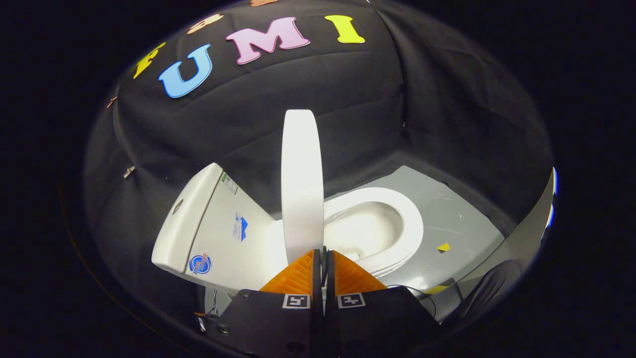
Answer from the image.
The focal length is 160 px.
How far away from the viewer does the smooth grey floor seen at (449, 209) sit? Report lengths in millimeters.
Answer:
Close to 707 mm.
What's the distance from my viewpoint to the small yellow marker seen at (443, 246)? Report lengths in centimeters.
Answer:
Somewhere near 57.4 cm.
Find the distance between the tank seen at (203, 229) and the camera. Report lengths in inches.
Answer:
That's 10.4 in.
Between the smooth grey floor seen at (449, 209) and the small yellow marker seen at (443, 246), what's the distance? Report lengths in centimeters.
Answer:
About 26.7 cm, straight-line.
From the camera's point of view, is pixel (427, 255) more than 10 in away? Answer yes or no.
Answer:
yes
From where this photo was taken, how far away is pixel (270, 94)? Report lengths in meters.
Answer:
0.605 m from the camera.
